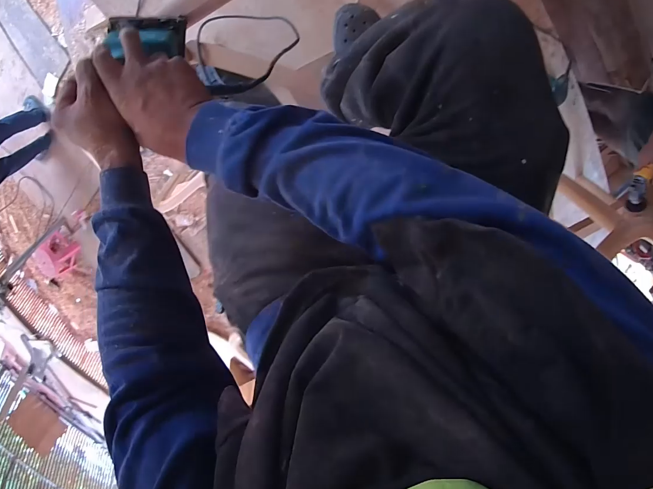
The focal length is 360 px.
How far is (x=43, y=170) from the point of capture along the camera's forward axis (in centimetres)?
177.6

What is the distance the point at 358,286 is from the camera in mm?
293

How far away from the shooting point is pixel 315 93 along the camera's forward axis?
704mm

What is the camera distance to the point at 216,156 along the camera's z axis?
277 mm

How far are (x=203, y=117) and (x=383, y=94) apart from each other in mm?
274

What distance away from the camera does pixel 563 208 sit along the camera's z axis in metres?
1.190

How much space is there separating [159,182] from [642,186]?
2.338 m

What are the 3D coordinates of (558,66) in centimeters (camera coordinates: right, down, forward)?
(84.1, -62.8, 98.9)

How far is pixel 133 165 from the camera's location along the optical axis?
313 mm

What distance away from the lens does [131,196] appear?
31.1 centimetres

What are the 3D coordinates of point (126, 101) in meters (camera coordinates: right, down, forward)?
(-0.181, -0.123, 0.267)

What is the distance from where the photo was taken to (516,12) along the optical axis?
26.4 cm

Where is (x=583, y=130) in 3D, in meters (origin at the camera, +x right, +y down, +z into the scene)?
(1.021, -0.433, 1.115)

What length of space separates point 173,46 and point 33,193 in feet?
7.868

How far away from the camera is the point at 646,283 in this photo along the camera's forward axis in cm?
196.4

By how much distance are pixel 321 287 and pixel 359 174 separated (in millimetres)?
112

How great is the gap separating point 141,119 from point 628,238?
86.9 centimetres
